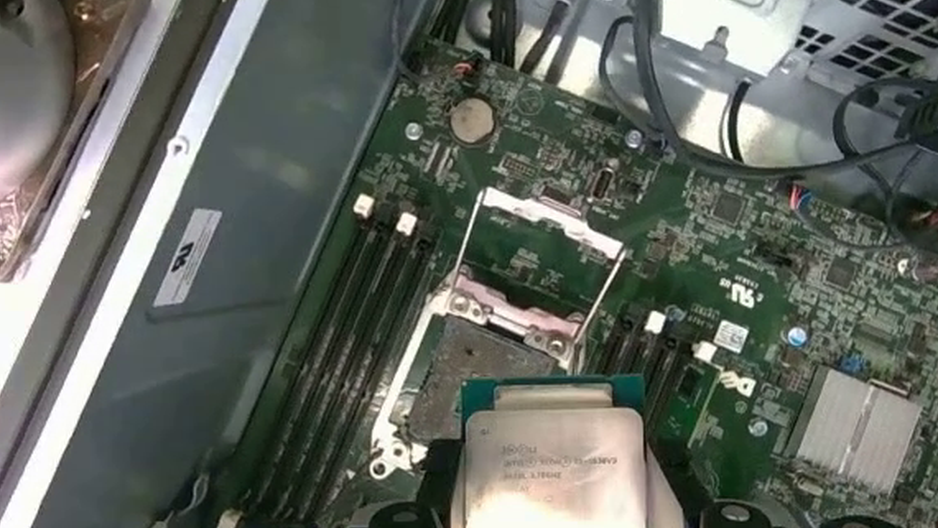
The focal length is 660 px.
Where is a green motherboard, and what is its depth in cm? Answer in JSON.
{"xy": [767, 311], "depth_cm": 29.4}
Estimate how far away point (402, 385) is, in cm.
29.2
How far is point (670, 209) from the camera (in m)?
0.298
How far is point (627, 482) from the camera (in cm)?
15.4
